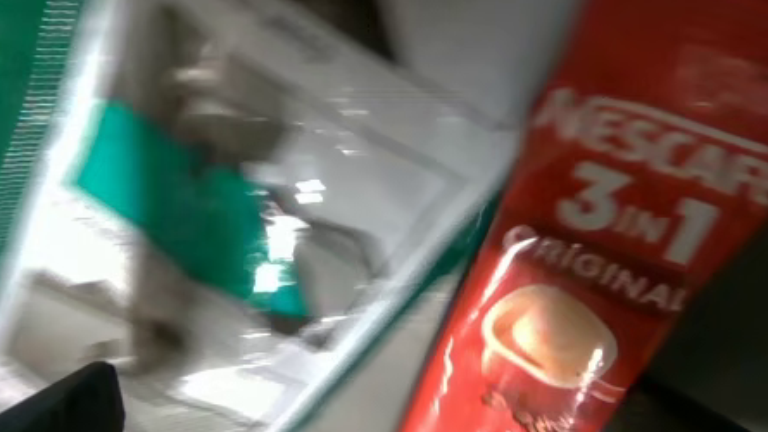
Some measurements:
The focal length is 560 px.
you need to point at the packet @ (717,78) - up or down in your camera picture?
In my own camera frame, to point at the packet @ (717,78) I have to go up.
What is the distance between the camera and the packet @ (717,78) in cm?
The estimated depth of the packet @ (717,78) from the camera is 6.7 centimetres.
